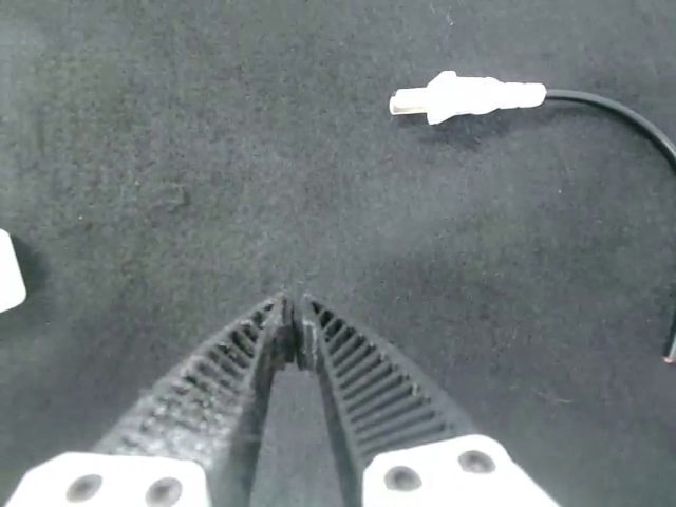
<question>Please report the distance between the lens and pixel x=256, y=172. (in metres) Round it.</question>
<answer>0.18</answer>
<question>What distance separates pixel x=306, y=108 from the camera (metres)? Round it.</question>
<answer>0.18</answer>
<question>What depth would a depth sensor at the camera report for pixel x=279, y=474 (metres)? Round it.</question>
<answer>0.16</answer>
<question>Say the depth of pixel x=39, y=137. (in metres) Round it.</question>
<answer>0.19</answer>
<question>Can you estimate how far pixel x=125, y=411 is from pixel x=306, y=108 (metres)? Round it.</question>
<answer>0.13</answer>
